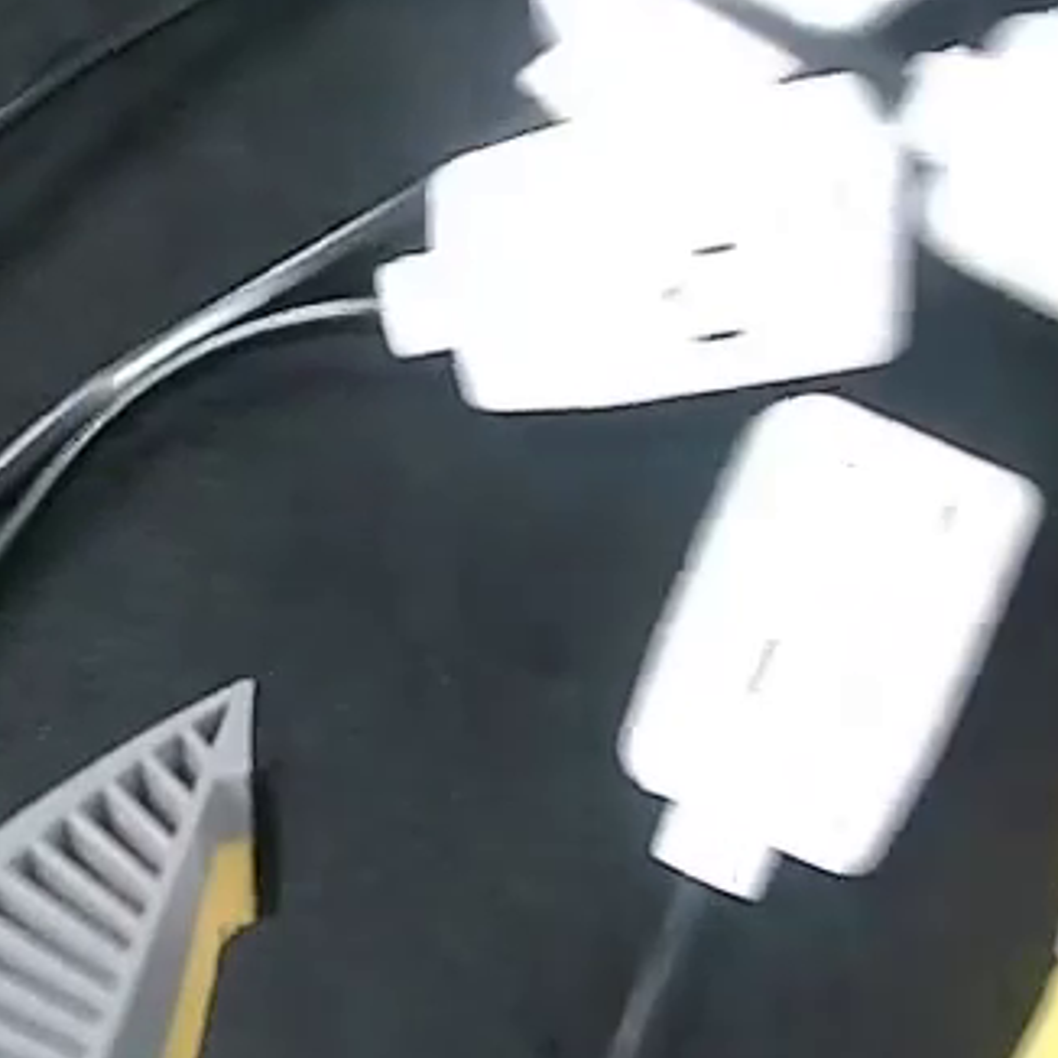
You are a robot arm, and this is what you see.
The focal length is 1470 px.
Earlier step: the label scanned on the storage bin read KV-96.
Input: How far does the white outlet block at [829, 621] lie from the point of view of this shot, in centimetres? Leave out the unit.
Output: 18.3
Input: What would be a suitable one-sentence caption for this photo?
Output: Several white electrical blocks with cords lie on a dark surface near a grey and yellow gripper finger.
Input: need width of the white outlet block at [829, 621]
In centimetres, please. Leave out the unit.
Output: 3.8
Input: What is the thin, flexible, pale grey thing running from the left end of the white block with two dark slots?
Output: A cable
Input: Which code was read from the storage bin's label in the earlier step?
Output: KV-96
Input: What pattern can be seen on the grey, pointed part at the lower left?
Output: Parallel ribs with gaps between them
